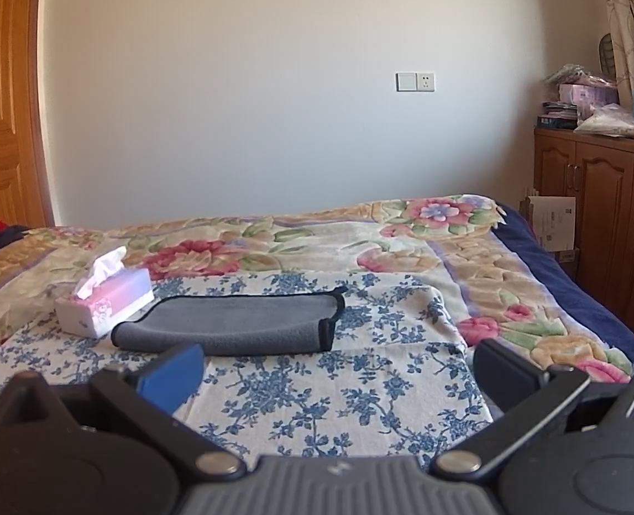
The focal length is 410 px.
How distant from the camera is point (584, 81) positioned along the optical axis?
4.191 feet

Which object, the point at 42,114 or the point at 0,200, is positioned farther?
the point at 42,114

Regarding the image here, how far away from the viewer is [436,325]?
1.625ft

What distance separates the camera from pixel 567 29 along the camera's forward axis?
144.4 centimetres

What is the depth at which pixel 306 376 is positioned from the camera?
42.1cm

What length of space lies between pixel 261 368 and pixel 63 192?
1971mm

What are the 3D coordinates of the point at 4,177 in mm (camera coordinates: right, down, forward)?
(-1461, -357, 1467)

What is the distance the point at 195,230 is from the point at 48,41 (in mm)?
1602

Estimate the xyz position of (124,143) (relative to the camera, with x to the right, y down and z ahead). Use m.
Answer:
(-0.929, -0.538, 1.759)

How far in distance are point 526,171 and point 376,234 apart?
3.864ft

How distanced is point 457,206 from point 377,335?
0.646 m

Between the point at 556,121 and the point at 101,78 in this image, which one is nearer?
the point at 556,121

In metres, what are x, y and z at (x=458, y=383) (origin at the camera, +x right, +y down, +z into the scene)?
(0.140, 0.127, 0.378)

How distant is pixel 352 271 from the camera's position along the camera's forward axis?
2.453ft

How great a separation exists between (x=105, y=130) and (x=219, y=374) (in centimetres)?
176.4

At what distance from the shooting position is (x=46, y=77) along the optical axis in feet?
5.390

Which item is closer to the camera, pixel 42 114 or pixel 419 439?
pixel 419 439

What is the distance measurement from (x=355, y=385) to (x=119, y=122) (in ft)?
5.987

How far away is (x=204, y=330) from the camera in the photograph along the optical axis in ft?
1.687

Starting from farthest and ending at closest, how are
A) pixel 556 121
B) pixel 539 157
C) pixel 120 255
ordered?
1. pixel 539 157
2. pixel 556 121
3. pixel 120 255

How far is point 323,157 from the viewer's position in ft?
5.742

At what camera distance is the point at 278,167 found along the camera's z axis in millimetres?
1776

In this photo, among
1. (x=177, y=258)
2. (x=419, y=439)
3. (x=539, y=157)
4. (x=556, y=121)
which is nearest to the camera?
(x=419, y=439)
